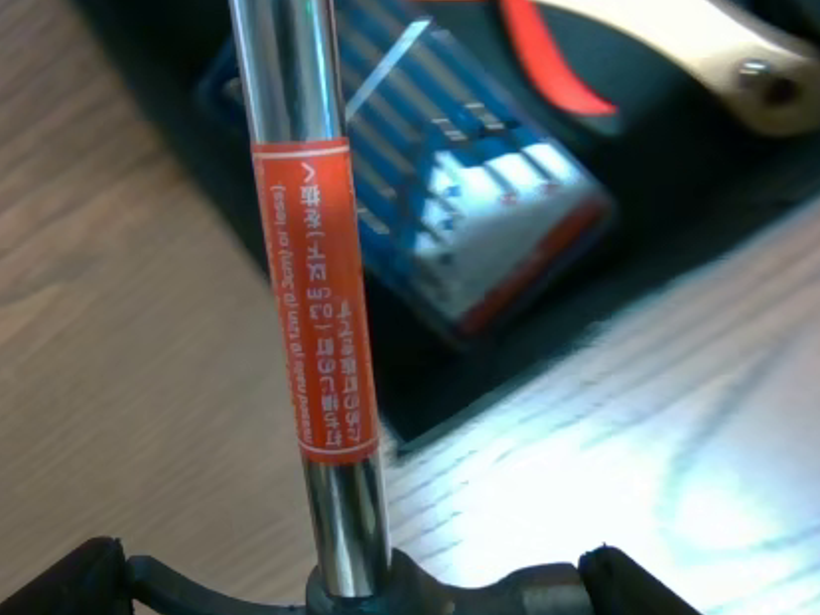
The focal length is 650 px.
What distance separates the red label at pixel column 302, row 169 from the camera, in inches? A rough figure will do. approx. 3 in
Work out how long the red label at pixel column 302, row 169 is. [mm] approx. 37 mm
